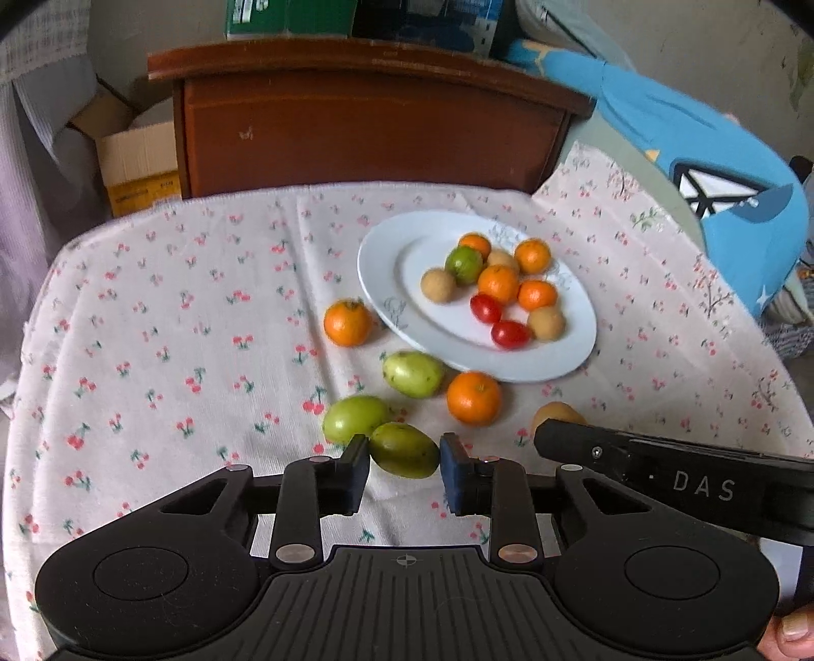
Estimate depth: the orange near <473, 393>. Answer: 0.211 m from the camera.
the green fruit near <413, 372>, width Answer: I'd estimate 0.036 m.
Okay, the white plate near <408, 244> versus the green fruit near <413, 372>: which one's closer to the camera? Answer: The green fruit is the nearer one.
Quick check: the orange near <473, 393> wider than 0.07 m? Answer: No.
